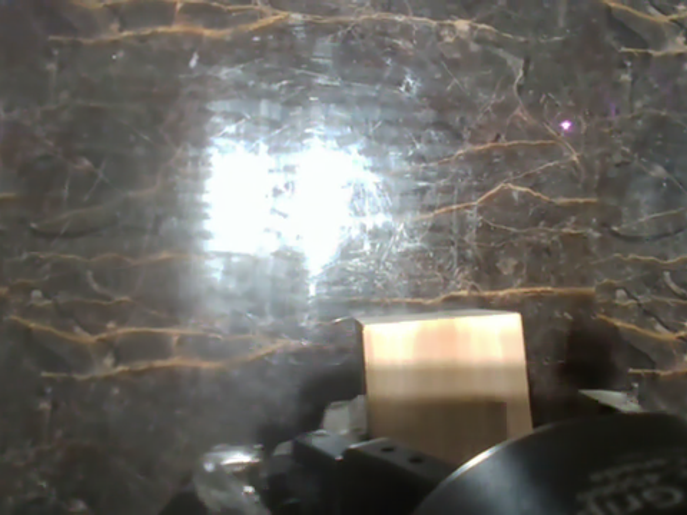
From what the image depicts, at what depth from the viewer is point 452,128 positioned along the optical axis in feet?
0.968

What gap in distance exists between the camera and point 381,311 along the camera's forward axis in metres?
0.289

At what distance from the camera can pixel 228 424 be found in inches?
11.16

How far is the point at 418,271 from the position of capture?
11.45 inches

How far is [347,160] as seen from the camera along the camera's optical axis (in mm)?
293

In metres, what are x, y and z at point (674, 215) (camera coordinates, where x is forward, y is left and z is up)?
(0.296, -0.152, 0.019)

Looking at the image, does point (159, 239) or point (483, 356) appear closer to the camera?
point (483, 356)

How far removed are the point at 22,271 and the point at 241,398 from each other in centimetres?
10.9

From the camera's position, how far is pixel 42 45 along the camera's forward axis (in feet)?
0.951

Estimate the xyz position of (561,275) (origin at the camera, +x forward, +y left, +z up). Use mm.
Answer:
(293, -99, -8)

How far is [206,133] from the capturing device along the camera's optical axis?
11.44 inches

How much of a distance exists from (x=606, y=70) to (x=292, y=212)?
159 millimetres

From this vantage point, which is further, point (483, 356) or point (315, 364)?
point (315, 364)

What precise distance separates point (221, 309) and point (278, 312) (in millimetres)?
25

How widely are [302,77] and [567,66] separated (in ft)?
0.400

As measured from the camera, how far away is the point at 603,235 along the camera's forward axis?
0.294m

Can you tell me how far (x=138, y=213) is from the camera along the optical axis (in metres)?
0.287

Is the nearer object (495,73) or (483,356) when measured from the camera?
(483,356)

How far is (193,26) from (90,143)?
2.73 inches

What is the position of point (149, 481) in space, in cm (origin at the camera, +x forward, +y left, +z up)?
(28.1, 8.3, -9.6)

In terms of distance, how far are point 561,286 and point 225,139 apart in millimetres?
165
